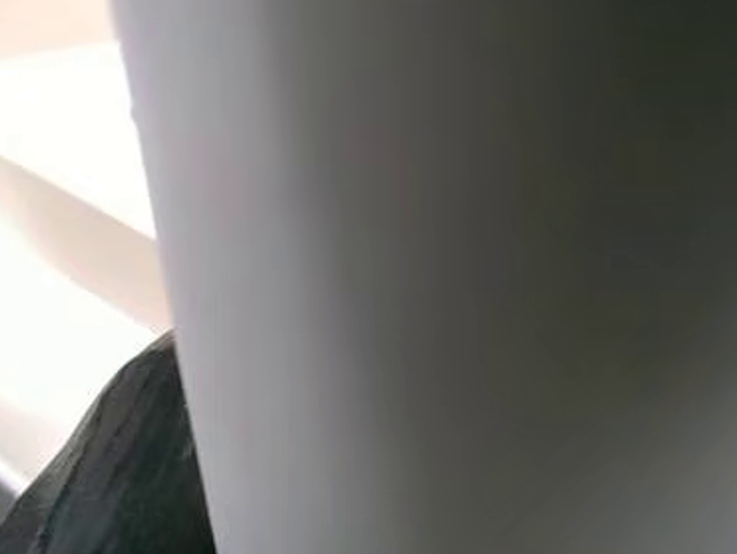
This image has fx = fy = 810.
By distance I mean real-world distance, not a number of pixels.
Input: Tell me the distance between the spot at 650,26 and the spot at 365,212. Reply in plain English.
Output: The Euclidean distance from the spot at 650,26 to the spot at 365,212 measures 19 millimeters.
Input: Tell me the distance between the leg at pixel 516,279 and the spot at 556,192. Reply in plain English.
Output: The Euclidean distance from the leg at pixel 516,279 to the spot at 556,192 measures 6 millimeters.
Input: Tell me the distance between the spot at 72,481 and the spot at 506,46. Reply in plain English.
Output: The Euclidean distance from the spot at 72,481 to the spot at 506,46 measures 45 millimeters.
